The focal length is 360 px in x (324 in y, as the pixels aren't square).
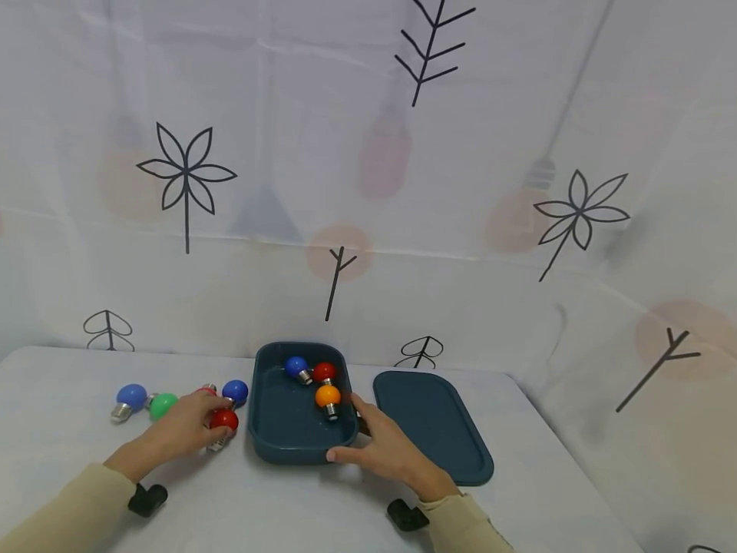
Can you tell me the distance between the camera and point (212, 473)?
0.485m

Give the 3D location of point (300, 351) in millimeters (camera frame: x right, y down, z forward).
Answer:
(-131, 160, 678)

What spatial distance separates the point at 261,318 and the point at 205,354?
0.508 feet

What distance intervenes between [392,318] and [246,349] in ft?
0.989

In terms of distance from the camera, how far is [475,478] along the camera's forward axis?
22.09 inches

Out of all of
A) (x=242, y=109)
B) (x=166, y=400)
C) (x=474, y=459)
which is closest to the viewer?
(x=242, y=109)

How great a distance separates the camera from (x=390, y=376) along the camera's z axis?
737 mm

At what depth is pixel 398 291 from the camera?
68.3 cm

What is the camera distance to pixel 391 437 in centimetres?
49.2

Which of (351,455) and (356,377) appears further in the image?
(356,377)

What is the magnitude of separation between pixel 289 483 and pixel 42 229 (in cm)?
58.6

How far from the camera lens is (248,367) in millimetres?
715

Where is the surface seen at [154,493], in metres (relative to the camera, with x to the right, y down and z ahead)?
(-0.260, 0.294, 0.407)

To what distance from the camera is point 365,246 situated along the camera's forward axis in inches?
24.49

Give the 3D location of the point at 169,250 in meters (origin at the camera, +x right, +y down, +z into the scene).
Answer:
(-0.332, -0.048, 0.562)

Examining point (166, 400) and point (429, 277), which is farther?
point (429, 277)

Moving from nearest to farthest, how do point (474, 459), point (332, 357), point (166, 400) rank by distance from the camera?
point (166, 400)
point (474, 459)
point (332, 357)

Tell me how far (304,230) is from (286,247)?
0.048 m

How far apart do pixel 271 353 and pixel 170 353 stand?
224 millimetres

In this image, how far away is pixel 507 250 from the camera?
662 millimetres

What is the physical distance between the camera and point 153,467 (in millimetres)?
396

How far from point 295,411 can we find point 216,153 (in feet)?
1.573

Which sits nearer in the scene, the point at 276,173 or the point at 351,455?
the point at 351,455
